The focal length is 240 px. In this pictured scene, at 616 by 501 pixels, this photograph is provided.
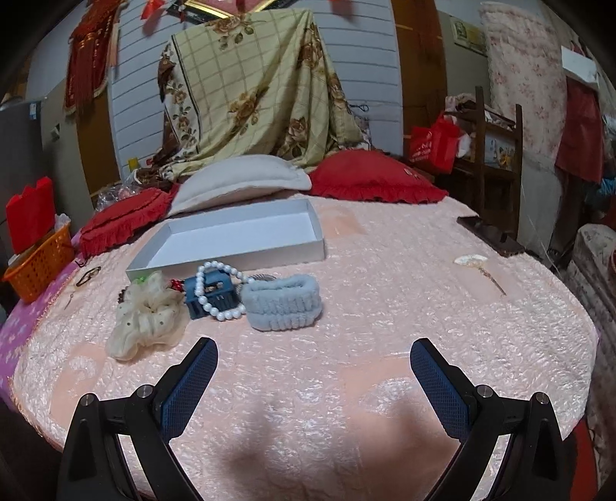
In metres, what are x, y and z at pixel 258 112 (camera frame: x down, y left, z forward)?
(-0.746, 0.242, 0.900)

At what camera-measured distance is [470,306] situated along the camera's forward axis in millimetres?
238

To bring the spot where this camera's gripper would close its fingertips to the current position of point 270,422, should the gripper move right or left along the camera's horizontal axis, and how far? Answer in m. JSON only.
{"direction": "left", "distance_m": 0.032}

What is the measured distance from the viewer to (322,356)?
21.1cm

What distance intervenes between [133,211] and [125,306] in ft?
1.314

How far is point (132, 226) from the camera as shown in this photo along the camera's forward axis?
46.7 centimetres

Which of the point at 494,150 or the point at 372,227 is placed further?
the point at 494,150

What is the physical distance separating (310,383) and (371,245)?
249 millimetres

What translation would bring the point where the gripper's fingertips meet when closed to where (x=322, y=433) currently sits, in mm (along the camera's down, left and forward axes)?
(84, -8, 20)

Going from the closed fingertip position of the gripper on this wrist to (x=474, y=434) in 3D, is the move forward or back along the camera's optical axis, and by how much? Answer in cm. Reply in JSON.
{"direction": "back", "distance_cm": 8.6}

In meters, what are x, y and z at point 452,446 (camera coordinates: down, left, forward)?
(0.131, -0.108, 0.119)

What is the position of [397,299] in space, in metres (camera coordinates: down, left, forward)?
(0.030, -0.102, 0.265)

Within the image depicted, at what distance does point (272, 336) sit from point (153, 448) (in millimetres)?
198

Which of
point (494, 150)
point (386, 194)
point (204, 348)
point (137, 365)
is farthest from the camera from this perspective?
point (494, 150)

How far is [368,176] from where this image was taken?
0.557 meters

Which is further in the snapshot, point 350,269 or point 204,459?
point 350,269

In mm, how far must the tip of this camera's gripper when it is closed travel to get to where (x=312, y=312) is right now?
104

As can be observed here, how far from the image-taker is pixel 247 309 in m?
0.237

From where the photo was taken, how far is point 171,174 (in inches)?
35.57

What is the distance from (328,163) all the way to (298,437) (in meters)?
0.675

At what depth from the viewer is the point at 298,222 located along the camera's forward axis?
46.3cm

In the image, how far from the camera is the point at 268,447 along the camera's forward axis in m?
0.141

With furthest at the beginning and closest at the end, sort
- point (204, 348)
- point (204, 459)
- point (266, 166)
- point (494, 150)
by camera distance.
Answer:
point (494, 150), point (266, 166), point (204, 459), point (204, 348)

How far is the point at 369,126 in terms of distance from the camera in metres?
1.139

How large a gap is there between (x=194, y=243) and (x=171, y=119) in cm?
93.4

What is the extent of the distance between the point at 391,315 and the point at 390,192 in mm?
395
